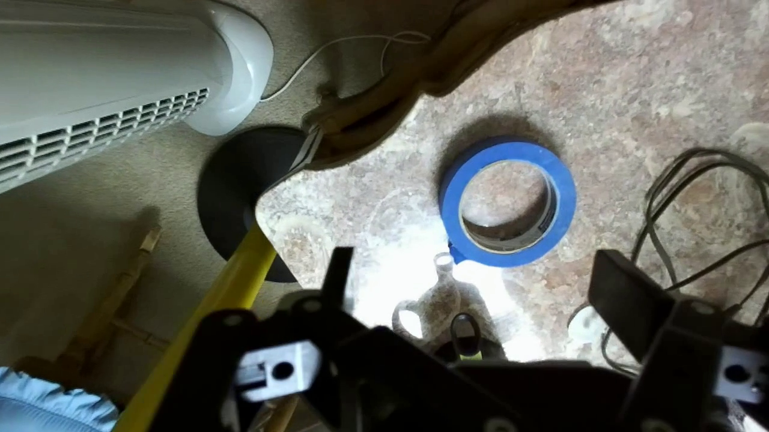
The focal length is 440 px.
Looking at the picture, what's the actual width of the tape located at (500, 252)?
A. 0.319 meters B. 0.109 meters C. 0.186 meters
B.
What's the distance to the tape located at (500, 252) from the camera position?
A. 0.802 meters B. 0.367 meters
B.
